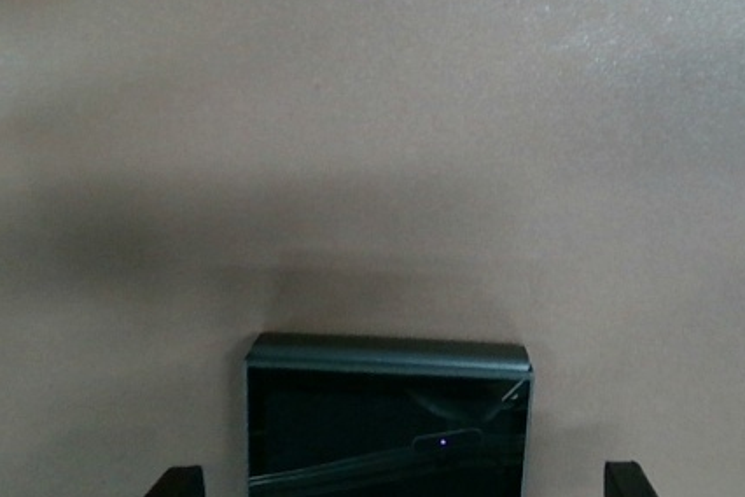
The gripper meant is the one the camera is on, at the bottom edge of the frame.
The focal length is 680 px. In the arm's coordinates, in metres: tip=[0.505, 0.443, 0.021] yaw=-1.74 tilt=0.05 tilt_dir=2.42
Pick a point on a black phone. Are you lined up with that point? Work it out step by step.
Black phone: at (389, 441)
Where the gripper would land: (407, 466)
Offset right in the image ≈ -0.004 m
Offset up in the image ≈ 0.006 m
Image right, in the arm's axes = (cos(yaw), sin(yaw)) = (cos(-1.74), sin(-1.74)) = (-0.168, -0.986)
Image up, in the arm's axes = (-sin(yaw), cos(yaw)) = (0.986, -0.168)
Move = offset right * image right + offset up * image up = -0.004 * (-0.168, -0.986) + 0.006 * (0.986, -0.168) = (0.007, 0.003) m
Target = tip + move = (0.505, 0.443) + (0.007, 0.003) = (0.512, 0.446) m
Length of the move = sqrt(0.007^2 + 0.003^2) = 0.008 m
Lined up (within 0.02 m)? 0.008 < 0.02, so yes
